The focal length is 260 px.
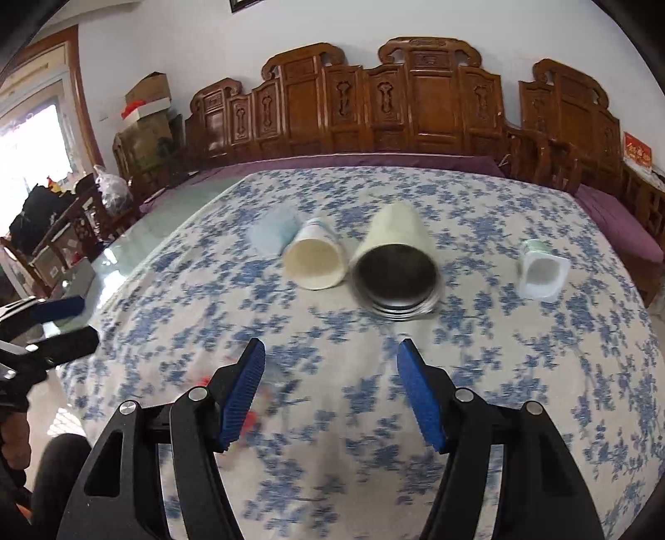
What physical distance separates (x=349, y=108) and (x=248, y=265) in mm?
1160

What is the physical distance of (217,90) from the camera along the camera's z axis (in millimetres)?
1271

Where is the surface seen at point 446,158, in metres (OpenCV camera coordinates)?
(0.522, -0.552, 0.979)

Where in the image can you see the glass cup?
(260,401)

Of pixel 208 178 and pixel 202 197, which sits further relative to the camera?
pixel 208 178

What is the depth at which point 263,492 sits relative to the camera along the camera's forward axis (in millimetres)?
146

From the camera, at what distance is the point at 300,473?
15.8cm

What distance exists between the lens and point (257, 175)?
29.11 inches

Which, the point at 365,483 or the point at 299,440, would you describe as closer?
the point at 365,483

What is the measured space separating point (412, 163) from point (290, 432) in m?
1.053

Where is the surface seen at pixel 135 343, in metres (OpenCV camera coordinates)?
(-0.282, 0.092, 0.281)

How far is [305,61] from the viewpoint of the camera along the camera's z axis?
102.8cm

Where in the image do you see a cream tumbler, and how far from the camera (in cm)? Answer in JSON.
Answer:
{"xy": [395, 257], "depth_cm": 25.1}

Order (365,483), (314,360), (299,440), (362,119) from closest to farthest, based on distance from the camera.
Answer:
(365,483) → (299,440) → (314,360) → (362,119)

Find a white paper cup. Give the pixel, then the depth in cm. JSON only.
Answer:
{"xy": [315, 257], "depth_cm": 29.8}

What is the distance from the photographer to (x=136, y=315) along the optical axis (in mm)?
331

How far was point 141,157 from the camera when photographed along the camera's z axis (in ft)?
4.424

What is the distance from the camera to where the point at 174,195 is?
846 mm

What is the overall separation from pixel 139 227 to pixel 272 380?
2.576 feet

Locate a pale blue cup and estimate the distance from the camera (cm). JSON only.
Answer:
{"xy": [274, 235], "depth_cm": 36.7}

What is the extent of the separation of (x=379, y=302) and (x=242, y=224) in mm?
350
